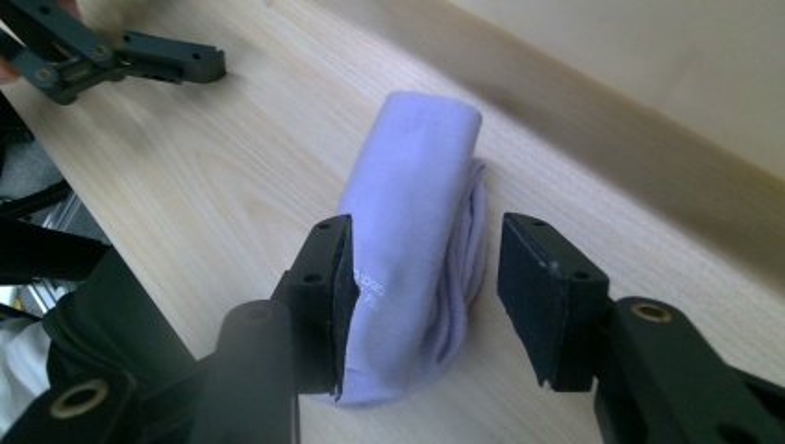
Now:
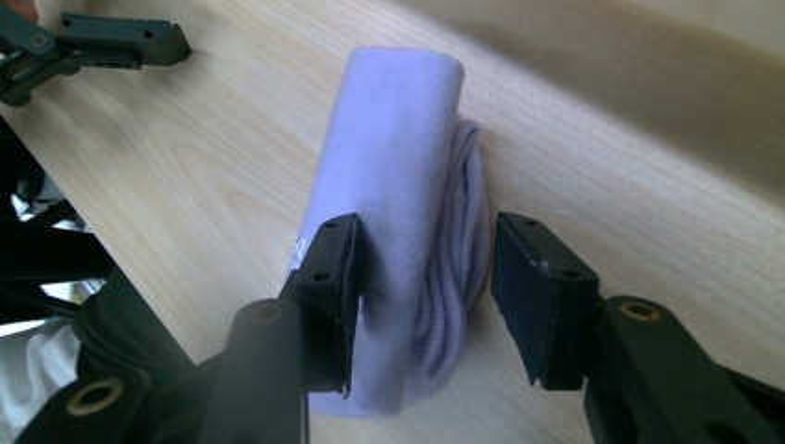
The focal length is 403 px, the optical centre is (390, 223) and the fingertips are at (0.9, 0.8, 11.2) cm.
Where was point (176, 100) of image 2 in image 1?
[206, 114]
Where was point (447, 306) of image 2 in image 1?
[452, 305]
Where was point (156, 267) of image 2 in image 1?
[165, 264]
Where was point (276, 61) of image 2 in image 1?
[307, 92]
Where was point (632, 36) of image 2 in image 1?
[602, 108]
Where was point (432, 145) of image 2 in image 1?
[456, 169]
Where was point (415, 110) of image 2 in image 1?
[445, 142]
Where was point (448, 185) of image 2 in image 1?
[460, 206]
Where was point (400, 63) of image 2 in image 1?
[435, 107]
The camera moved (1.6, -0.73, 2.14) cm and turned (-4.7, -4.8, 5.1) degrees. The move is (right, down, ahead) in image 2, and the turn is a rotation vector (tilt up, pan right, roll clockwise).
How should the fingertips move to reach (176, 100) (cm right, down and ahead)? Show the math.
In image 1: (206, 114)
Lens distortion: small
Without the rotation = (206, 114) rotated by (4.7, 4.8, -5.1) degrees = (231, 98)
Shift in x = 231 - 176 = 55 px
Pixels from centre = 231 - 390 = -159 px
Depth = (focal length * move right - pixels from centre * move ahead) / shift = (403 * 1.6 - (-159) * 2.14) / 55 = (644.8 - (-340.26)) / 55 = 985.06 / 55 = 17.9 cm
Right of the camera = (x - centre x) * depth / focal length = (176 - 390) * 17.9 / 403 = -9.5 cm
Down from the camera = (y - centre y) * depth / focal length = (100 - 223) * 17.9 / 403 = -5.5 cm
From the fingertips = (right, down, depth) - fingertips = (-9.5, -5.5, 17.9) - (0.9, 0.8, 11.2) = (-10.4, -6.3, 6.7) cm
Is that point where the fingertips would close? no
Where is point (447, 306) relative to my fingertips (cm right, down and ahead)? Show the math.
In image 1: (452, 305)
Lens distortion: small
Without the rotation = (452, 305) rotated by (4.7, 4.8, -5.1) degrees = (492, 265)
Shift in x = 492 - 447 = 45 px
Pixels from centre = 492 - 390 = 102 px
Depth = (focal length * move right - pixels from centre * move ahead) / shift = (403 * 1.6 - 102 * 2.14) / 45 = (644.8 - 218.28) / 45 = 426.52 / 45 = 9.5 cm
Right of the camera = (x - centre x) * depth / focal length = (447 - 390) * 9.5 / 403 = 1.3 cm
Down from the camera = (y - centre y) * depth / focal length = (306 - 223) * 9.5 / 403 = 2.0 cm
From the fingertips = (right, down, depth) - fingertips = (1.3, 2.0, 9.5) - (0.9, 0.8, 11.2) = (0.4, 1.2, -1.7) cm
Is that point where the fingertips would close? yes
